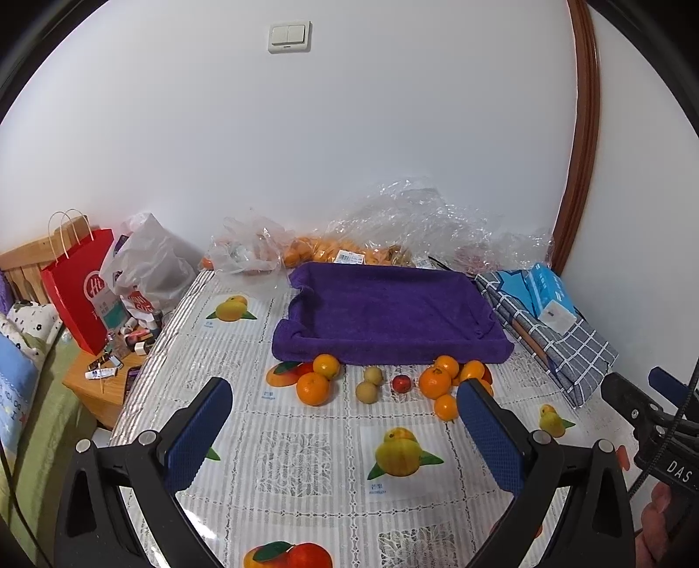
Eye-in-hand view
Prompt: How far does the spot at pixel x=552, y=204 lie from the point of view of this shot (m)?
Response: 0.578

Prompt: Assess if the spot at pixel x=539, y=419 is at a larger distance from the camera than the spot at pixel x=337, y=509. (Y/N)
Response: Y

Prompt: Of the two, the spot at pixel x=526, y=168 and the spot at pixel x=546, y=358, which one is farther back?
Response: spot at pixel x=526, y=168

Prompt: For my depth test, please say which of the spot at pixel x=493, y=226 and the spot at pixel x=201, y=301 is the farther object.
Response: spot at pixel x=493, y=226

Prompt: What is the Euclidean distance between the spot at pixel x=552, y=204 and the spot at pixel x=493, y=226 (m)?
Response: 0.245

